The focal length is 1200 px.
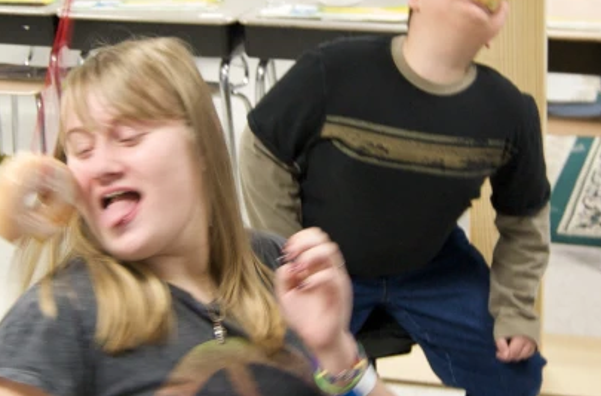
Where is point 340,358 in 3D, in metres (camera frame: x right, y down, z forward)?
(0.04, 0.16, 1.22)

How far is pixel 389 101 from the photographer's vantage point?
2089mm

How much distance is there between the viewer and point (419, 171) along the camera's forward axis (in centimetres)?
210

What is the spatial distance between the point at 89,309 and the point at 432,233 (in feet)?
3.67

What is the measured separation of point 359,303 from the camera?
2.26m

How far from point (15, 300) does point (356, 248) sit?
42.0 inches

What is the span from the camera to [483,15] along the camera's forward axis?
2067mm

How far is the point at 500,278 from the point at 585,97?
124 inches

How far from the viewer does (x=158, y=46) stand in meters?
1.27

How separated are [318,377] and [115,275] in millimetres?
235

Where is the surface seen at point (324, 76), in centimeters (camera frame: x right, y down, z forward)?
(4, -21, 210)

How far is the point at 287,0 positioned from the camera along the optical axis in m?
3.94

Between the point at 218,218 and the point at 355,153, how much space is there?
84 cm

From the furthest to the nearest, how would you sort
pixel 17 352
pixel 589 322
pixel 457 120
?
1. pixel 589 322
2. pixel 457 120
3. pixel 17 352

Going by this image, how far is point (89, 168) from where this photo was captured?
1.17 meters

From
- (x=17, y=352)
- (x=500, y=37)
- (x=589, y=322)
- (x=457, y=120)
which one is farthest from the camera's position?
(x=589, y=322)

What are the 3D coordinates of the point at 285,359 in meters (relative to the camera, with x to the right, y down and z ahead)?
(-0.02, 0.17, 1.26)

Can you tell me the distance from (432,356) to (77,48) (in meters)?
2.22

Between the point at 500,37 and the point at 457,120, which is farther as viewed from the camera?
the point at 500,37

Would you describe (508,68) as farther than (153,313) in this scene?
Yes

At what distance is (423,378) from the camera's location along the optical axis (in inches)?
113

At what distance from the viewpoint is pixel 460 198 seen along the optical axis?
214 cm
